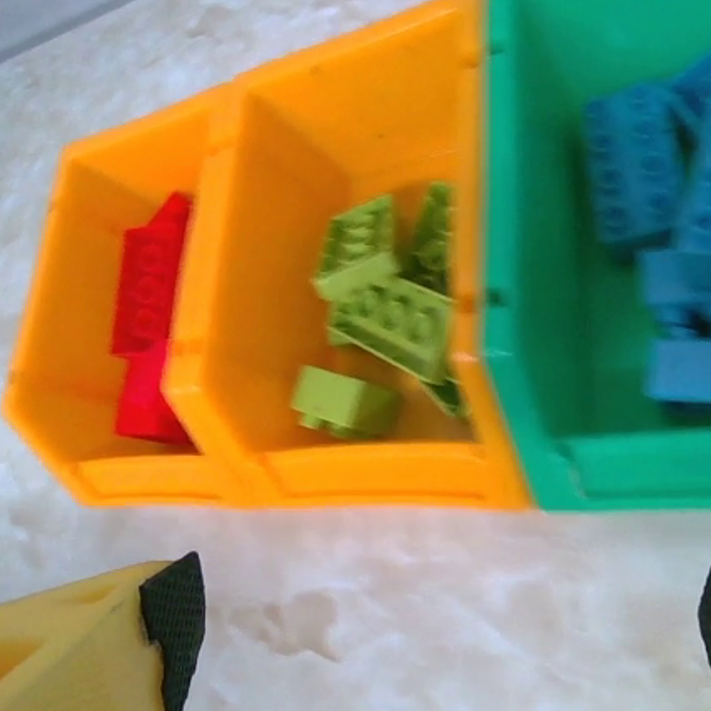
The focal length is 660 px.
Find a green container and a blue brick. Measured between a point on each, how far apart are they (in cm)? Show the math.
Green container: pixel (600, 14), depth ≈ 22.7 cm
Blue brick: pixel (633, 147), depth ≈ 24.4 cm
Offset across the image ≈ 4.5 cm
Depth offset = 24.4 - 22.7 = 1.7 cm
Total distance = sqrt(offset across the image^2 + depth offset^2) = sqrt(4.5^2 + 1.7^2) = 4.8 cm
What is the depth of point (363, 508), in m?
0.284
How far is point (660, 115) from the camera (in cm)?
24.2
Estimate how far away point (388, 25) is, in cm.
24.6
